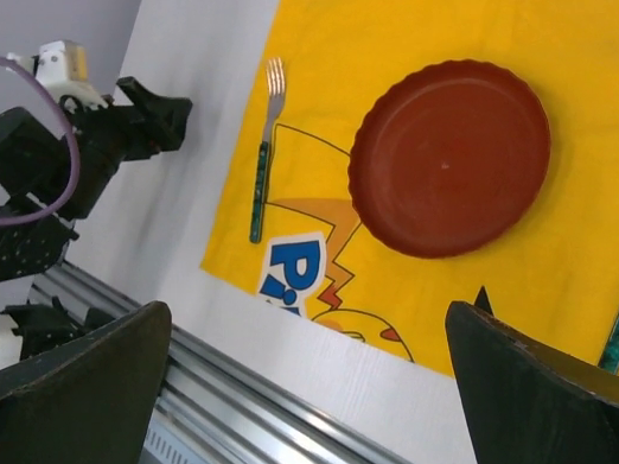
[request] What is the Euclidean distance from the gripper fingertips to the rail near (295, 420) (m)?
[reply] About 0.349 m
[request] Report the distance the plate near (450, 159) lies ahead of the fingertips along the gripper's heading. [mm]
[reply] About 238 mm
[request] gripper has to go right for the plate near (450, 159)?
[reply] Yes
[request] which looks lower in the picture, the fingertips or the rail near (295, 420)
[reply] The rail near (295, 420)
